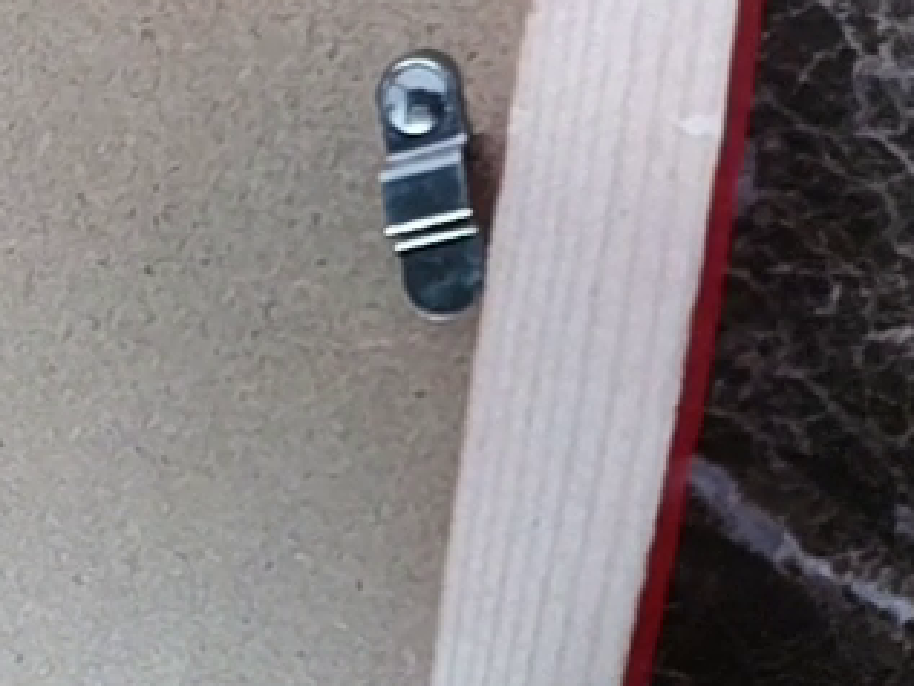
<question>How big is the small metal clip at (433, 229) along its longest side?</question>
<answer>It measures roughly 1 inch.</answer>
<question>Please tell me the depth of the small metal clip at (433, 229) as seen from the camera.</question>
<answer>About 4 inches from the camera.</answer>
